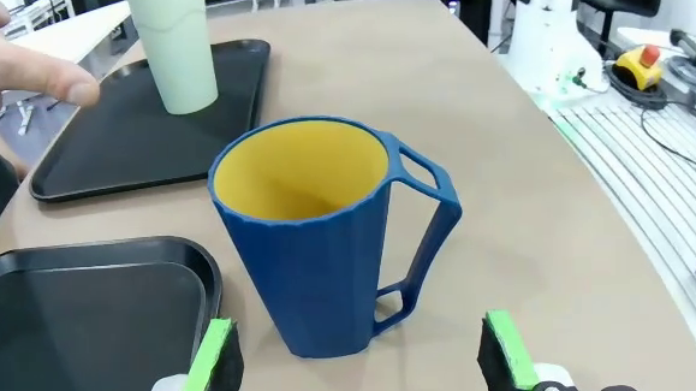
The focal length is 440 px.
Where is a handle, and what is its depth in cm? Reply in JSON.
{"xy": [447, 215], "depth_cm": 18.9}
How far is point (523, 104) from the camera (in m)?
0.45
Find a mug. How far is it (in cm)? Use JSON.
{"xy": [301, 187], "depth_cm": 22.7}
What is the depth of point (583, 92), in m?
0.69
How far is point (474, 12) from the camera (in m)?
2.36
